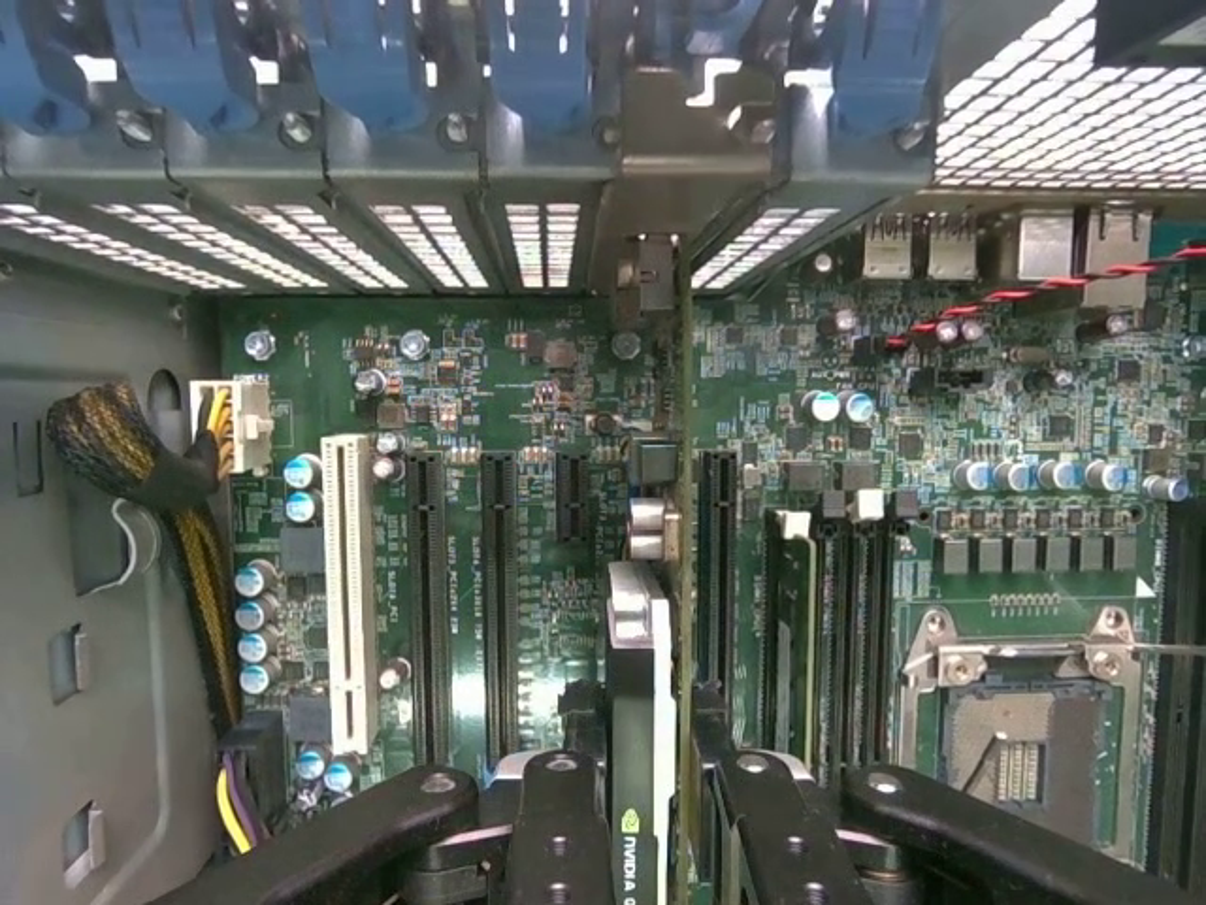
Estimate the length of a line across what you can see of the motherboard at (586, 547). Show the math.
Actual span ~ 27.5 cm
Opposite edges: (234, 536), (1163, 566)
Span in pixels = sqrt((1163 - 234)**2 + (566 - 536)**2) = 929 px
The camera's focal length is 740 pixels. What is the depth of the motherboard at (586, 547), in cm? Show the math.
Distance from the camera = focal length * actual span / span in pixels = 740 * 27.5 / 929 = 21.9 cm
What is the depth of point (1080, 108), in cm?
12.9
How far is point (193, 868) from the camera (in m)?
0.20
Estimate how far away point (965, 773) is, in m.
0.22
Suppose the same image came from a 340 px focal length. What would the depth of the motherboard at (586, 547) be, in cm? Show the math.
Distance from the camera = focal length * actual span / span in pixels = 340 * 27.5 / 929 = 10.1 cm
